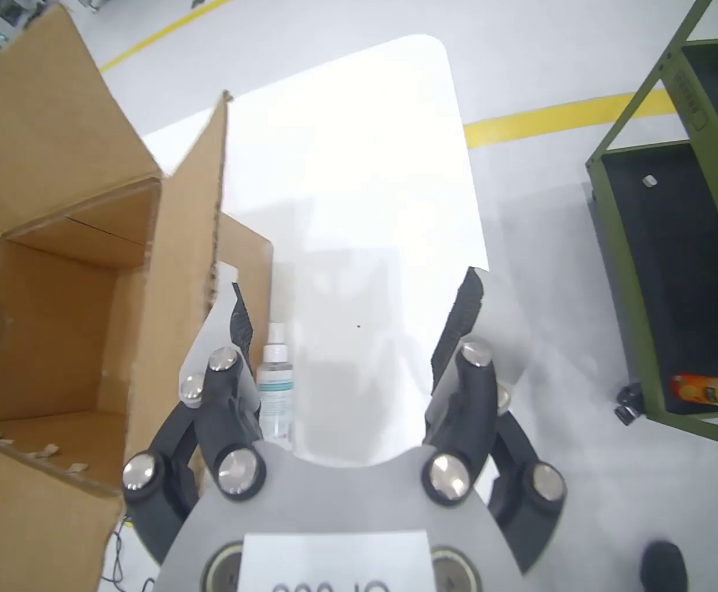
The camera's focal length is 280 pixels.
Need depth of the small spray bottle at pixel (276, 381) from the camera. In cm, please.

Approx. 30.1 cm

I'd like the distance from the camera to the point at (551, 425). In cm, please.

Approx. 74.9 cm

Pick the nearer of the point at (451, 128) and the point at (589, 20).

The point at (451, 128)

